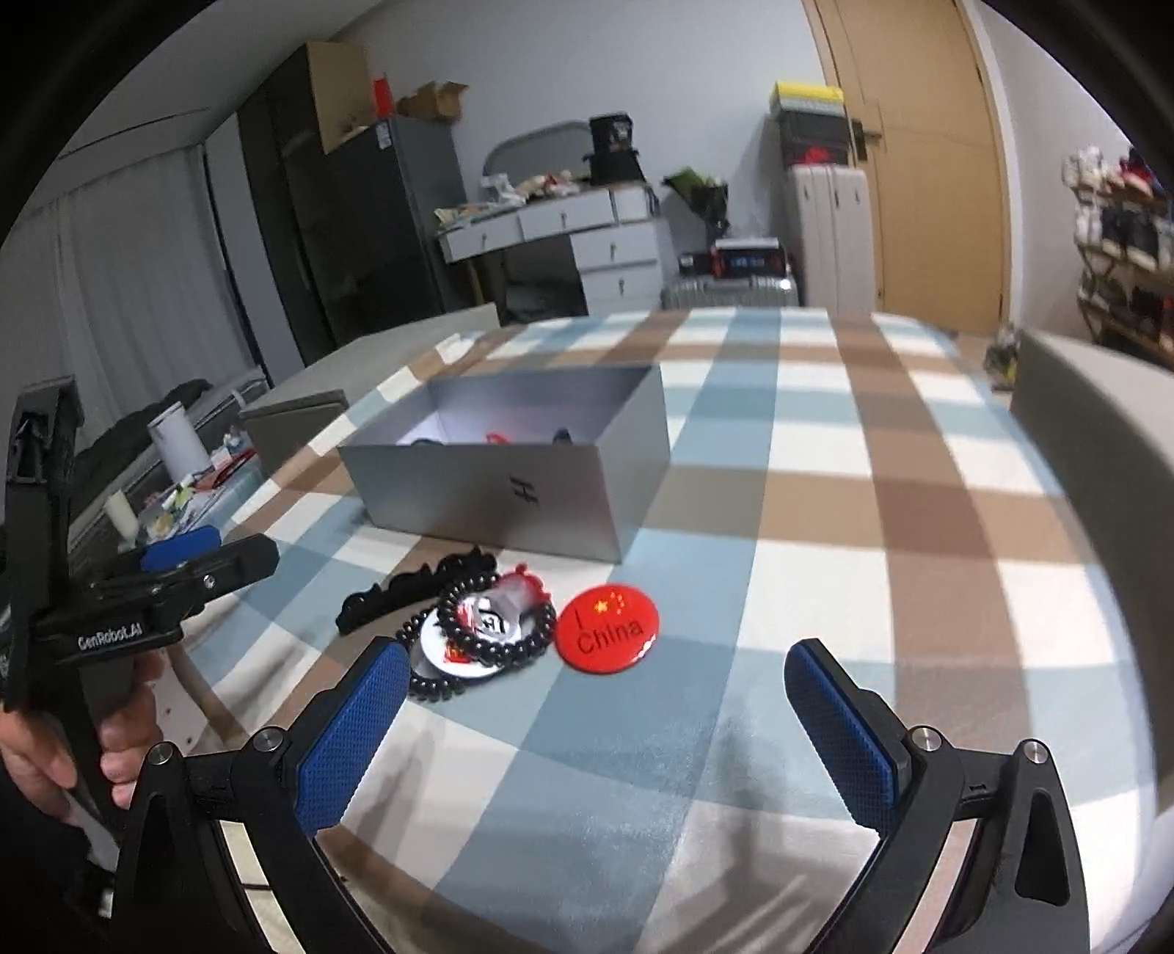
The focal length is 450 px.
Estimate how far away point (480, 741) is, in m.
0.148
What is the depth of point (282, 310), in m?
2.149
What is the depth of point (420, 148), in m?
1.508
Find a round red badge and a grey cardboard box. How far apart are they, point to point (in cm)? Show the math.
Round red badge: pixel (609, 627), depth ≈ 17.5 cm
Grey cardboard box: pixel (536, 494), depth ≈ 20.5 cm
Offset across the image ≈ 6.3 cm
Depth offset = 20.5 − 17.5 = 3.0 cm
Straight-line distance = √(offset across the image² + depth offset²) = √(6.3² + 3.0²) = 7.0 cm
